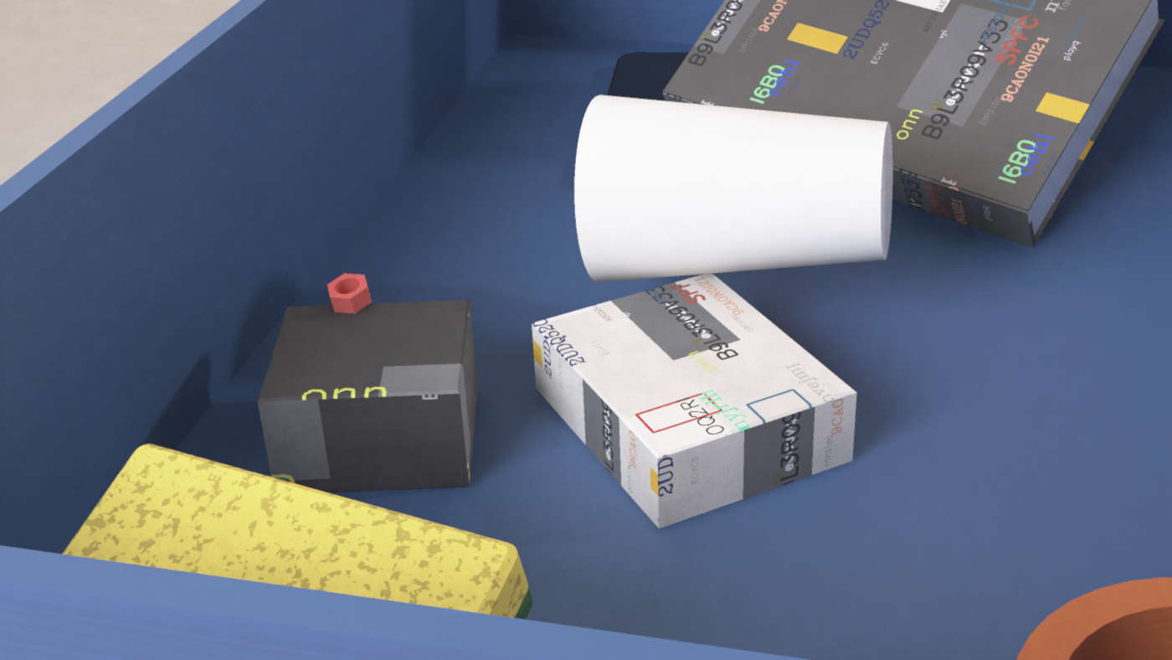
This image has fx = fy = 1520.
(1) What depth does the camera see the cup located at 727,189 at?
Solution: 50.7cm
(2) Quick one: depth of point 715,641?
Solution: 42.2cm
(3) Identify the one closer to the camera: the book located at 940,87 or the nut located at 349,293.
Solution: the nut
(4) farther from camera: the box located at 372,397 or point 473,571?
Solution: the box located at 372,397
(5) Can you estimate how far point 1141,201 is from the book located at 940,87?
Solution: 9.9cm
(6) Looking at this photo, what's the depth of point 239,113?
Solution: 53.4cm
